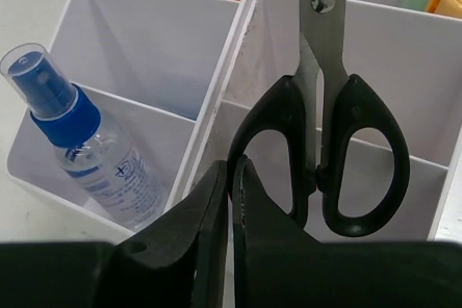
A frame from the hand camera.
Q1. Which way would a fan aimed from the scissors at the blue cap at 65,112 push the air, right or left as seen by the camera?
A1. left

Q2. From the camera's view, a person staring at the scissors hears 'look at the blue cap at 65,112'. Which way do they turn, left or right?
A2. left

